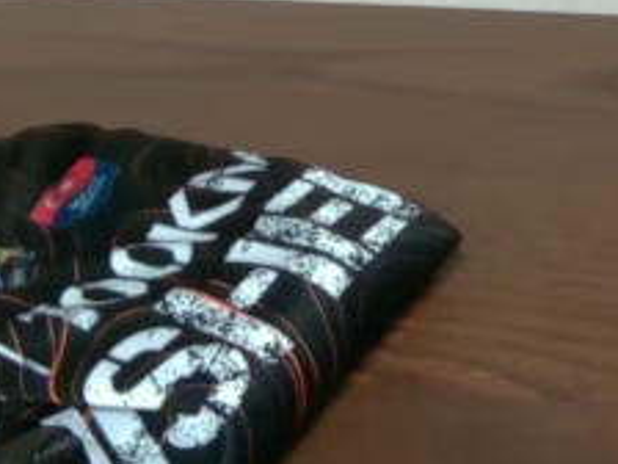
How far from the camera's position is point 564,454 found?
0.980 ft

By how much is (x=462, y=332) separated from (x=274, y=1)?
37.6 cm

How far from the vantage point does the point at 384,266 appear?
348 millimetres

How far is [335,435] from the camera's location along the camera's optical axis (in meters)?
0.32

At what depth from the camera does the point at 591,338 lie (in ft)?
1.11

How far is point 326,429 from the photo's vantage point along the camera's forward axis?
0.33 meters

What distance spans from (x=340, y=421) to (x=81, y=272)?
117 mm

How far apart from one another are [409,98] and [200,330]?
24.2 centimetres

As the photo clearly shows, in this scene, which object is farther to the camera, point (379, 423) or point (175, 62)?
point (175, 62)

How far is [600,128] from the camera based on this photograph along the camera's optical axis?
1.518 ft

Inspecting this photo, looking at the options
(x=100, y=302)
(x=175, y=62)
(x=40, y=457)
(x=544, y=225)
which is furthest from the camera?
(x=175, y=62)

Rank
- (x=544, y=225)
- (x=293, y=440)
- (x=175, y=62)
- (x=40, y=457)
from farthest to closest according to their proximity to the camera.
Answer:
(x=175, y=62) → (x=544, y=225) → (x=293, y=440) → (x=40, y=457)

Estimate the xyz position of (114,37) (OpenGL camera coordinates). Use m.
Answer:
(-0.126, 0.131, -0.634)

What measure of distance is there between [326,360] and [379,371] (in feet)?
0.10

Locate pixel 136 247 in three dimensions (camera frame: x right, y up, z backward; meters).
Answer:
(-0.064, -0.005, -0.374)

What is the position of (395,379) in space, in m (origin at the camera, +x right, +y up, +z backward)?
(0.033, -0.054, -0.340)

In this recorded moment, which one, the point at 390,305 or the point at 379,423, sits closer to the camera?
the point at 379,423

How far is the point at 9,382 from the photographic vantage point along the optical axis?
328mm

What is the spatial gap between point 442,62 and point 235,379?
30.4cm

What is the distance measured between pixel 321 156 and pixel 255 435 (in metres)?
0.20

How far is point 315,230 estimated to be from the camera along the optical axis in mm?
357

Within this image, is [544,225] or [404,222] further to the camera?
[544,225]

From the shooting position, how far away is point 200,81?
22.19 inches
